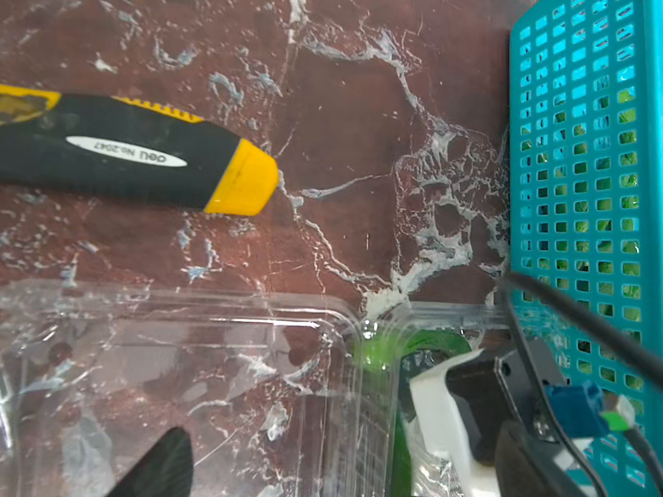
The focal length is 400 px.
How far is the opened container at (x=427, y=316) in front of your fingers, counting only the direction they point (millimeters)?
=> 130
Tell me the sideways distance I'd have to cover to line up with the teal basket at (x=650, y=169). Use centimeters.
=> right by 15.1
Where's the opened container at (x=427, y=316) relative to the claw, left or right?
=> right
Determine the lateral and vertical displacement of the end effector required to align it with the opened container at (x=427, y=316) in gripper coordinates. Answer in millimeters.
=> right by 52, down by 74
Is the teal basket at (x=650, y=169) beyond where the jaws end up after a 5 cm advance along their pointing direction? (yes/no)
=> yes
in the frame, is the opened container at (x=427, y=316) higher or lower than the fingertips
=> higher
